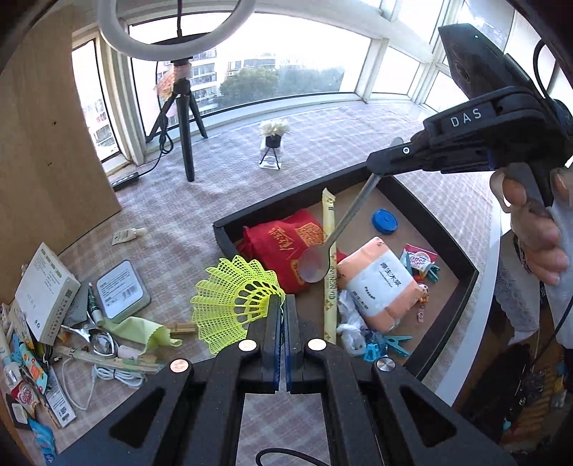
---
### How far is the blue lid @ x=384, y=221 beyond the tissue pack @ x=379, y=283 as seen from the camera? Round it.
approx. 0.11 metres

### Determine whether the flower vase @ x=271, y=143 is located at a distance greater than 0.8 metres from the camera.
no

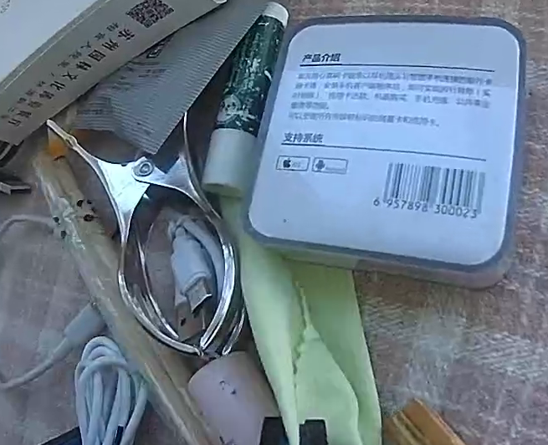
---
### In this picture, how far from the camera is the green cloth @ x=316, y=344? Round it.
approx. 0.13 metres

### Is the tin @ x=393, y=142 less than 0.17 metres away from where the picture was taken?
yes

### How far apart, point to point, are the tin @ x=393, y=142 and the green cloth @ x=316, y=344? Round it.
approx. 0.06 metres

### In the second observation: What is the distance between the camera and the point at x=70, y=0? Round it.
approx. 0.16 metres

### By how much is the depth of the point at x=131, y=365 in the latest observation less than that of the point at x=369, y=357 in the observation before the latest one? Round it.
0.07 metres

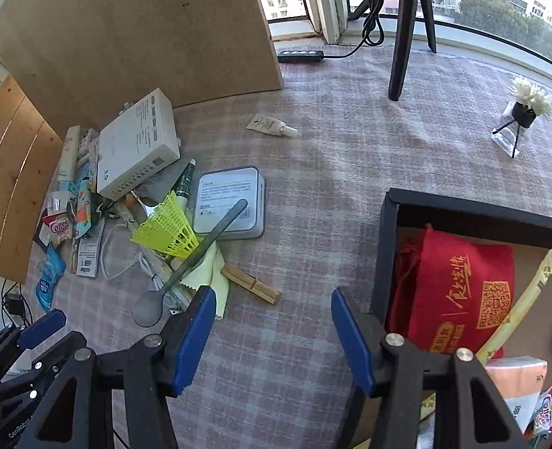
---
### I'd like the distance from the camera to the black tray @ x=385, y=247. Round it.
approx. 0.17 metres

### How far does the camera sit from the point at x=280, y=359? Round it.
approx. 0.21 metres

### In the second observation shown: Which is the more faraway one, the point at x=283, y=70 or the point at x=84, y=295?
the point at x=84, y=295

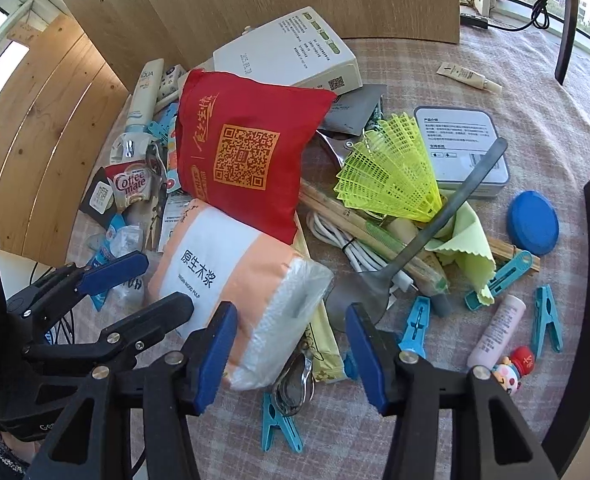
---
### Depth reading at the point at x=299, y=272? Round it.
approx. 0.12 metres

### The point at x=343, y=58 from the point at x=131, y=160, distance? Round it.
approx. 0.24 metres

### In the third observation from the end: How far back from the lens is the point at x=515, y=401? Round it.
approx. 0.11 metres

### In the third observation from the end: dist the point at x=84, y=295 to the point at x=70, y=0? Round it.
approx. 0.11 metres

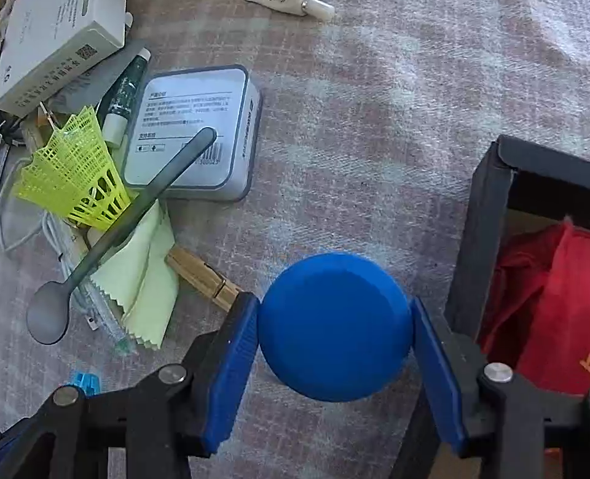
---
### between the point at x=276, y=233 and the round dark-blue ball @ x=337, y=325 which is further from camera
the point at x=276, y=233

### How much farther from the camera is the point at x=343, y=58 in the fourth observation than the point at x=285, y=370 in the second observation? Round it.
0.04 metres

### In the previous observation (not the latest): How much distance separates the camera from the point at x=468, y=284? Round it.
approx. 0.15 metres

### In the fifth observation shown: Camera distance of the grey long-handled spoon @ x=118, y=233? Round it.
approx. 0.17 metres

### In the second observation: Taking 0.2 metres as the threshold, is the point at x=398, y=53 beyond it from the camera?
no

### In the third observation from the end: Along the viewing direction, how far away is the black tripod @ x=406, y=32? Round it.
approx. 0.19 metres

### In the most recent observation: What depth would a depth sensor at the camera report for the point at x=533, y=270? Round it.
approx. 0.12 metres

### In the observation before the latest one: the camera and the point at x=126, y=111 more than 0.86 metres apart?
no

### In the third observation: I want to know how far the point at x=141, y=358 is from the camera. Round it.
approx. 0.06 metres

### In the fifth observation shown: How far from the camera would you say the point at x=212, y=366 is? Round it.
approx. 0.09 metres

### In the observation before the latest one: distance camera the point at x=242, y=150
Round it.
approx. 0.14 metres

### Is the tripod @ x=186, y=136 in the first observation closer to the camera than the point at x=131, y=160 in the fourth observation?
no

